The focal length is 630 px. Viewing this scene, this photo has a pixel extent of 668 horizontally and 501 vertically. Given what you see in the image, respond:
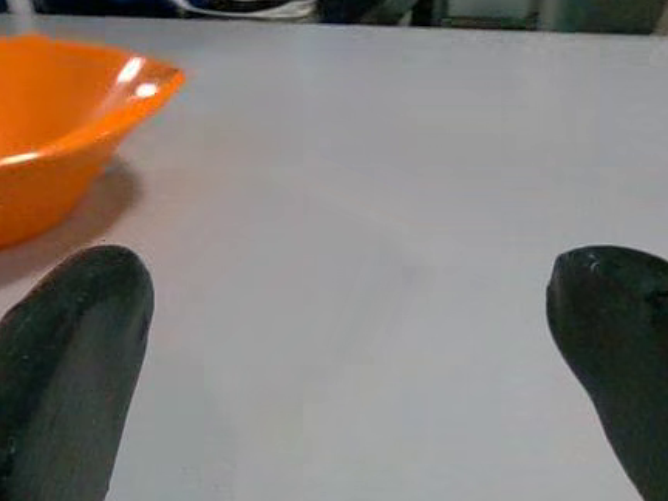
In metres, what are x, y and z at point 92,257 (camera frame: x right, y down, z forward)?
(-0.034, 0.001, 0.086)

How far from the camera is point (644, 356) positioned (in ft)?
0.26

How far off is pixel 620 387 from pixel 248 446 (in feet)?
0.33

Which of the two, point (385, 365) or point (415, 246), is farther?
point (415, 246)

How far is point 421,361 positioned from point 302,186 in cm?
13.3

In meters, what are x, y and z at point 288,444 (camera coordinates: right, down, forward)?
(-0.012, 0.049, 0.161)

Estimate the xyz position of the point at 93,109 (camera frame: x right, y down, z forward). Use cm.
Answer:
(-11.8, -6.9, 30.0)

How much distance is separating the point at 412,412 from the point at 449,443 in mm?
13

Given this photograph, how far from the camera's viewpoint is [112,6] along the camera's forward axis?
76.8 centimetres

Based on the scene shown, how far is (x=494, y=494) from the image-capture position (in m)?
0.15

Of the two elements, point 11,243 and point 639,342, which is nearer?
point 639,342

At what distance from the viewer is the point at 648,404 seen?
0.08 m

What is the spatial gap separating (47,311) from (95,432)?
0.02 meters

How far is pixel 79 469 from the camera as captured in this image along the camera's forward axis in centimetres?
7.1

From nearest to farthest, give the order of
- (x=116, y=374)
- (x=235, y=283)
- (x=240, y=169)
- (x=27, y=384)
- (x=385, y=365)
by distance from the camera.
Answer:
(x=27, y=384), (x=116, y=374), (x=385, y=365), (x=235, y=283), (x=240, y=169)

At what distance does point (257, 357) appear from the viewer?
0.623 ft

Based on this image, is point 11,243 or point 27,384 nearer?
point 27,384

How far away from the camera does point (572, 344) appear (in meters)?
0.10

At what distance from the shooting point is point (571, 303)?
0.316 feet

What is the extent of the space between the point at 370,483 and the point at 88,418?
0.09 m

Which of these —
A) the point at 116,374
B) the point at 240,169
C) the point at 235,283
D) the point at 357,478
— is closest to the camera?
the point at 116,374

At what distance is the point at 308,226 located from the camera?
0.866 ft

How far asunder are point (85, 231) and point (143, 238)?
2.6 centimetres
